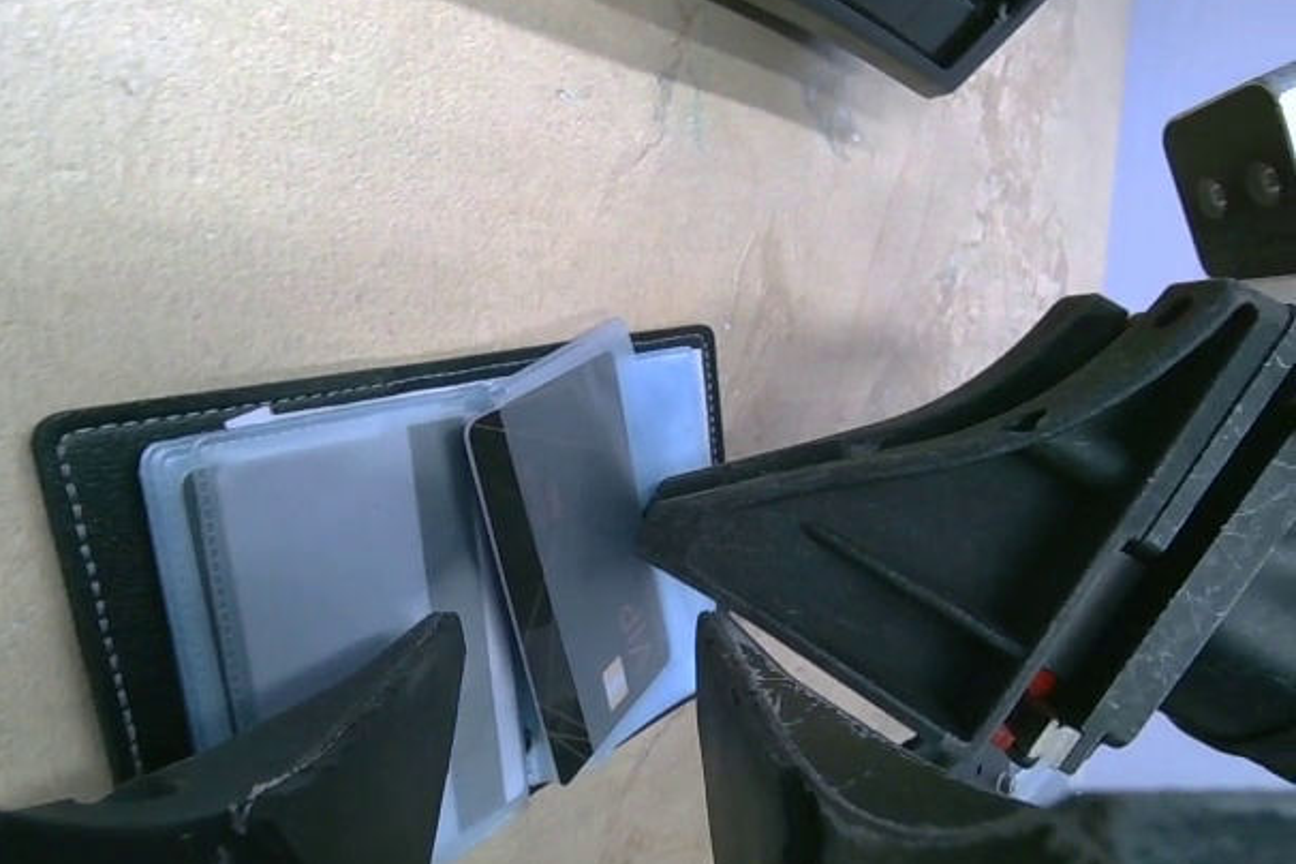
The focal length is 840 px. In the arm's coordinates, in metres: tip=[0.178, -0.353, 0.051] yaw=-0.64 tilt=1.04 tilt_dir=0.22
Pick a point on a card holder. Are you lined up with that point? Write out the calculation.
Card holder: at (86, 450)
Going straight down, the gripper lands at: (475, 603)
Gap right in the image: about -0.066 m
Gap up in the image: about 0.034 m
Image right, in the arm's axes = (cos(yaw), sin(yaw)) = (cos(-0.64), sin(-0.64)) = (0.802, -0.597)
Image up, in the arm's axes = (-sin(yaw), cos(yaw)) = (0.597, 0.802)
Move = gap right * image right + gap up * image up = -0.066 * (0.802, -0.597) + 0.034 * (0.597, 0.802) = (-0.033, 0.067) m
Goal = tip + move = (0.178, -0.353) + (-0.033, 0.067) = (0.145, -0.286) m
Distance to move = sqrt((-0.033)^2 + 0.067^2) = 0.075 m
Lined up (within 0.02 m)? 0.075 >= 0.02, so no
